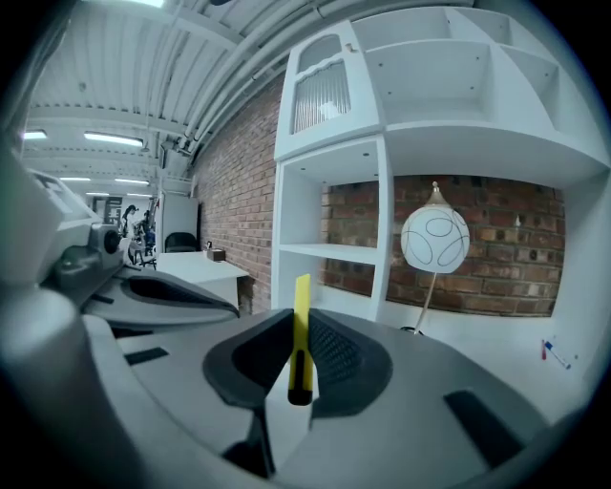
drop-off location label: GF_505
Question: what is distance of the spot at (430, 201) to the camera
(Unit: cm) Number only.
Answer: 21.8

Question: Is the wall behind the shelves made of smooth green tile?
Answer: No, the wall behind the shelves is reddish-brown brick.

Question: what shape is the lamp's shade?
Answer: Round, like a globe

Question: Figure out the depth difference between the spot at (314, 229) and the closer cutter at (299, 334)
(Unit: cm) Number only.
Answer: 43.5

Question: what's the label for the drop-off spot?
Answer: The drop-off location is labeled GF_505.

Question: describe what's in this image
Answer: A fisheye wrist view shows a grey gripper with a yellow strip at its center, facing a white shelving unit with a patterned lamp against a brick wall, with a white table and workshop area off to the left.

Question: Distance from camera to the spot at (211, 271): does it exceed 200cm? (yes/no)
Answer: No

